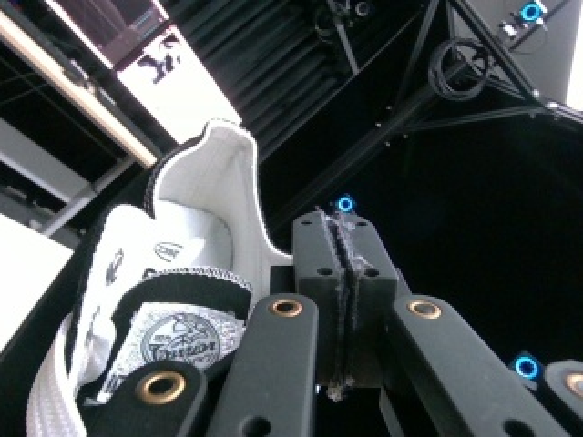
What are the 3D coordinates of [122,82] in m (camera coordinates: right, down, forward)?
(-0.745, -0.601, 1.749)

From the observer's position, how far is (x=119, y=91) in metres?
1.758

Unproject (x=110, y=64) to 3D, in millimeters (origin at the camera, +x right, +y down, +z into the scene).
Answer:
(-774, -657, 1686)

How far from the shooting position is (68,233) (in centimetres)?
213.7

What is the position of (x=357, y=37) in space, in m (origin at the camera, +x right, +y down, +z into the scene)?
(0.410, -1.119, 2.430)

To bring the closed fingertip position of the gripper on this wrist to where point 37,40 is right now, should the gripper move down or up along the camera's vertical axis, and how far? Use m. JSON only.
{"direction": "up", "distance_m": 0.615}

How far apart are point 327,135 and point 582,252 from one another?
39.60 inches

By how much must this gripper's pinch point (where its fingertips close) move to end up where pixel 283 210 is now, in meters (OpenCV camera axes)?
(-0.045, -0.042, 1.573)

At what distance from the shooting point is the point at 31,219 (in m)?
2.025

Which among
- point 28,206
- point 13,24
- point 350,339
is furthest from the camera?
point 28,206

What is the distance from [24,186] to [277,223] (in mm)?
1404

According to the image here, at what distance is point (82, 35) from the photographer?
62.51 inches

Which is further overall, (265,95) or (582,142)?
(265,95)

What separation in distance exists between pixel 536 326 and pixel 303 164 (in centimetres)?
102.8

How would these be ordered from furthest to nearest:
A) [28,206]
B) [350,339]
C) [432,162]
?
[28,206]
[432,162]
[350,339]

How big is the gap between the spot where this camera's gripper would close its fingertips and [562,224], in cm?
147.6

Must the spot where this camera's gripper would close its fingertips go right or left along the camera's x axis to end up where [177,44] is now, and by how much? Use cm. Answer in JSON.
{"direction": "left", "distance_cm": 52.8}

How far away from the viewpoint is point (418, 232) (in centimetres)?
149.0

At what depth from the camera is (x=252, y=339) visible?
6.5 centimetres

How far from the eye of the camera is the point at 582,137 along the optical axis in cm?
141.8

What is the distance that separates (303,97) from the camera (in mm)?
2453

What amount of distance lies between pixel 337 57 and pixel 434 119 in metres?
1.036

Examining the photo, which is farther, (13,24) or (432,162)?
(432,162)

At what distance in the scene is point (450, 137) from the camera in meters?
1.630

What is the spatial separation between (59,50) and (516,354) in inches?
75.02

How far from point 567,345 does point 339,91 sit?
119.2 cm

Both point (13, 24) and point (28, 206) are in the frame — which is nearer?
point (13, 24)
